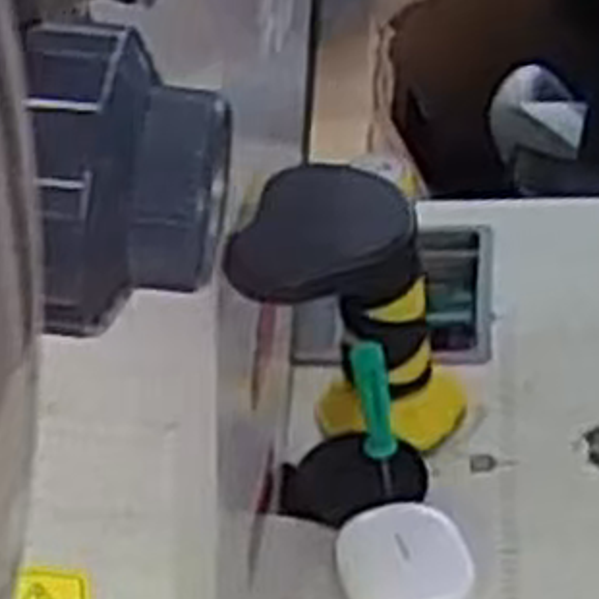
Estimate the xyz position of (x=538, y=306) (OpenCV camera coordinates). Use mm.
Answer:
(111, 3, 701)

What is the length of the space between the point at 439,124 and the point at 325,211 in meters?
0.745

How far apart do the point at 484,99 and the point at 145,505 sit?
764 millimetres

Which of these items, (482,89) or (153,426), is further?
(482,89)

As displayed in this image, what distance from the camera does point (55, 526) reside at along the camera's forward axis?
1.377 feet

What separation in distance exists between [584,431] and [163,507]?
264mm

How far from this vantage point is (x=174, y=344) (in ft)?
1.283

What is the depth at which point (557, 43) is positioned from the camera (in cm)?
110.7

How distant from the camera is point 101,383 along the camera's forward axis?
39.2 centimetres

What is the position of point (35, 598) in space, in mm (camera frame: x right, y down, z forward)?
(-76, 85, 437)

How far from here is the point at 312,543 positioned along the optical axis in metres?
0.583

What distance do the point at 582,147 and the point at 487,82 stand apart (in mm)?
144

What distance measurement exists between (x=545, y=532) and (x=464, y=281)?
17.3cm

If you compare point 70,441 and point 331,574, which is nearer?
point 70,441

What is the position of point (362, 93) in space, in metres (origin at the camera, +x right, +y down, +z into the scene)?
(0.111, -0.364, 2.632)

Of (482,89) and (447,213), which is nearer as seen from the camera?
(447,213)

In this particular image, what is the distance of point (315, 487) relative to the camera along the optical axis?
0.616 meters

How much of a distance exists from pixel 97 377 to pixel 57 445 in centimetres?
2.4

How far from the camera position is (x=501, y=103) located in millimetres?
1105

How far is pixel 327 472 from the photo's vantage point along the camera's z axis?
617 mm

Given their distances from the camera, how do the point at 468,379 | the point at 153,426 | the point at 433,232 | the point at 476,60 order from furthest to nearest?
1. the point at 476,60
2. the point at 433,232
3. the point at 468,379
4. the point at 153,426

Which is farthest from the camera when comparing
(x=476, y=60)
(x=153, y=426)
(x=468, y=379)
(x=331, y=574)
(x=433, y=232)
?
(x=476, y=60)

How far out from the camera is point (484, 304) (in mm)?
709
